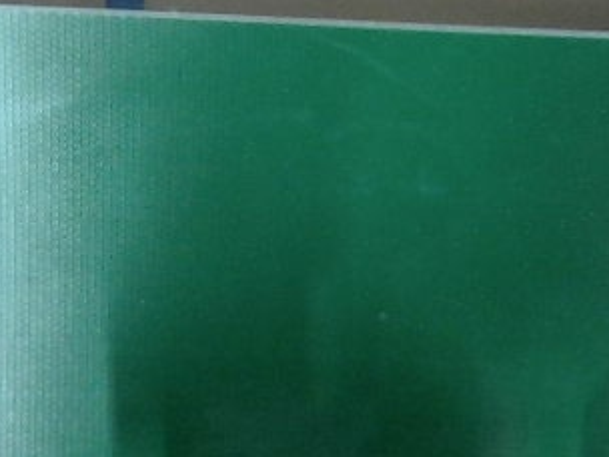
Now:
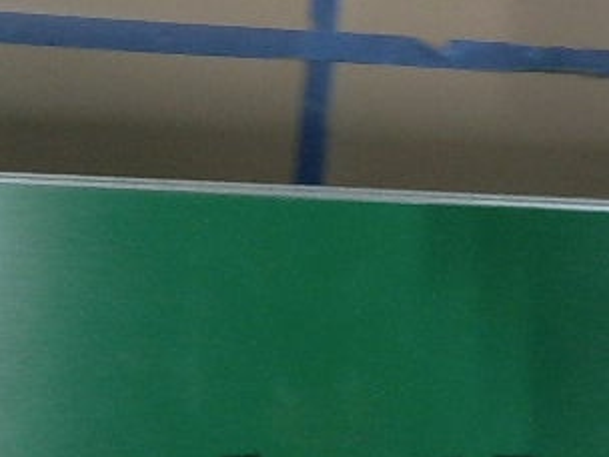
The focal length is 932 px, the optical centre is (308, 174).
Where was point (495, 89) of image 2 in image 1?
out of view
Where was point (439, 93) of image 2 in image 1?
out of view
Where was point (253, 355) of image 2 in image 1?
out of view
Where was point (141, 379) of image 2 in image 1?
out of view
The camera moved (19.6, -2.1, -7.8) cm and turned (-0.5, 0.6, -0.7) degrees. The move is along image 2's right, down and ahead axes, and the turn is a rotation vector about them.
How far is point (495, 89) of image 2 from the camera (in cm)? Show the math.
Same point in image 1: out of view, so can't triangulate
Depth ≈ 31.0 cm
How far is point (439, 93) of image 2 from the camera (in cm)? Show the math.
Same point in image 1: out of view, so can't triangulate
Depth ≈ 30.9 cm
